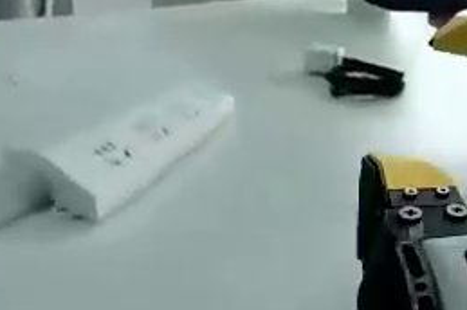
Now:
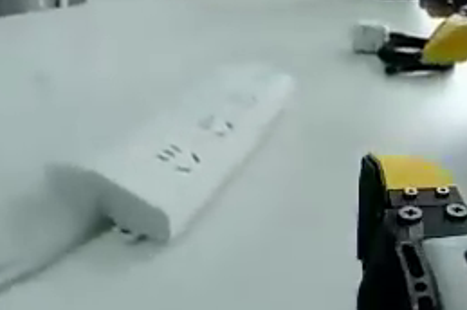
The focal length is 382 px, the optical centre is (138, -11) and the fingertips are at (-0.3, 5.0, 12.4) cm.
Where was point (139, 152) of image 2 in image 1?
[83, 145]
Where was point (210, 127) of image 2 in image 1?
[148, 130]
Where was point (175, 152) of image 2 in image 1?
[112, 149]
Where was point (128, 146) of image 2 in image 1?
[78, 141]
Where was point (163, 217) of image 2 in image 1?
[94, 199]
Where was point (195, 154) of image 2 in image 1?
[129, 152]
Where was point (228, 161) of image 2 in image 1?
[160, 160]
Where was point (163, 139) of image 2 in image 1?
[106, 138]
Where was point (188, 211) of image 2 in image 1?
[117, 198]
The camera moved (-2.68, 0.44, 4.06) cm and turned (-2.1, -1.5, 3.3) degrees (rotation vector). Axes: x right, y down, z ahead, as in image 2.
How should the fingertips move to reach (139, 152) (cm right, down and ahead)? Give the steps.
Same point in image 1: (83, 145)
Lens distortion: too large to triangulate
Estimated depth ≈ 21.3 cm
Right of the camera ≈ 0.1 cm
Down from the camera ≈ 9.7 cm
From the fingertips = (right, down, depth) - fingertips = (0.1, 9.7, 21.3) - (-0.3, 5.0, 12.4) = (0.4, 4.7, 8.9) cm
Between the fingers? no
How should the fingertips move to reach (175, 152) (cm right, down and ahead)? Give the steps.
Same point in image 1: (112, 149)
Lens distortion: too large to triangulate
Estimated depth ≈ 21.5 cm
Right of the camera ≈ 2.3 cm
Down from the camera ≈ 9.8 cm
From the fingertips = (right, down, depth) - fingertips = (2.3, 9.8, 21.5) - (-0.3, 5.0, 12.4) = (2.6, 4.8, 9.1) cm
Between the fingers? no
